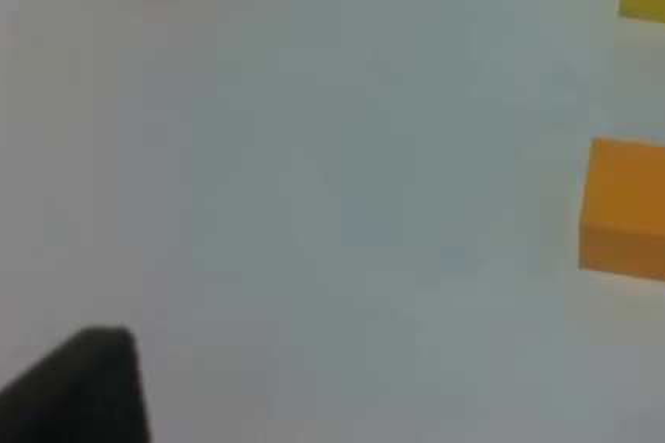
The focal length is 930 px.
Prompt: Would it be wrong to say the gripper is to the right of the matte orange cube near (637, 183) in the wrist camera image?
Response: yes

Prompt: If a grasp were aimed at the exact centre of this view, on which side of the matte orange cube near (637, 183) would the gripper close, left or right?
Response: left

